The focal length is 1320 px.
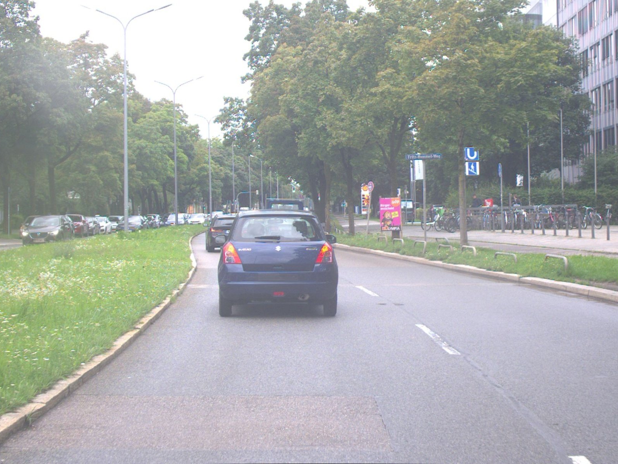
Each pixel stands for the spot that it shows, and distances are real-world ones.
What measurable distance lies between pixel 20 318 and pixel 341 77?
4637 centimetres

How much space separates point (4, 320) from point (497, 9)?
26138 millimetres

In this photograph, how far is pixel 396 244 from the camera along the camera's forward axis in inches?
1839

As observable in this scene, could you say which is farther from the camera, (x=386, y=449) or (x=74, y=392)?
(x=74, y=392)

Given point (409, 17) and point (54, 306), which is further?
point (409, 17)

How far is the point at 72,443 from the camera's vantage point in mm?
8706

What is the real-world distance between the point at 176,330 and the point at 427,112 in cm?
2482

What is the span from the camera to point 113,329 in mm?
14655

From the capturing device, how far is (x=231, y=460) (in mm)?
8091

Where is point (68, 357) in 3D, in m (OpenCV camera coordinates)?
(-2.10, 1.08, 11.54)

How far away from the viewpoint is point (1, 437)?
27.3 feet

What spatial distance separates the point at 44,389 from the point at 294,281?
749 cm

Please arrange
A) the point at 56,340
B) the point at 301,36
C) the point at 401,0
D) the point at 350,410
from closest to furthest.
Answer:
the point at 350,410
the point at 56,340
the point at 401,0
the point at 301,36

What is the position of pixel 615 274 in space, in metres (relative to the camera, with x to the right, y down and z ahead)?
(5.89, 0.81, 25.44)

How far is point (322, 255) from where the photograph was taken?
696 inches

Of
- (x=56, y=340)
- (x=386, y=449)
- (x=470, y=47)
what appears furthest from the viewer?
(x=470, y=47)

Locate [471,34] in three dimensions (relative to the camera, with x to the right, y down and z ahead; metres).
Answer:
(4.55, -5.51, 37.13)

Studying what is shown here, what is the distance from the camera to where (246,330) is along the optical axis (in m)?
16.6

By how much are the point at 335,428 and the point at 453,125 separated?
32105 mm

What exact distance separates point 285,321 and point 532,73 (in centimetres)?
2124

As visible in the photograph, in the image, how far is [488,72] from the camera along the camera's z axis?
36732mm

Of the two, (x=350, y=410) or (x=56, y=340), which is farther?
(x=56, y=340)

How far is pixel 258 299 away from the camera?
17.6 meters
